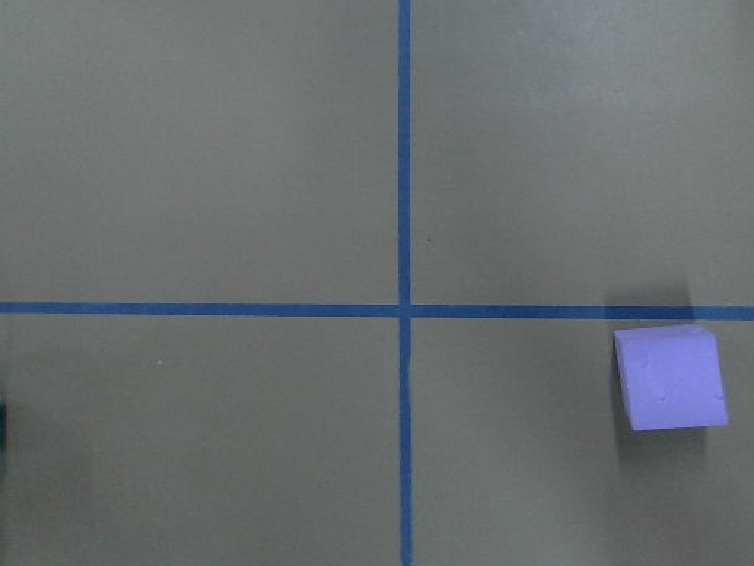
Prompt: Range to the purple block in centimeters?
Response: 46.7

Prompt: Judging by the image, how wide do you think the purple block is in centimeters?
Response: 6.7

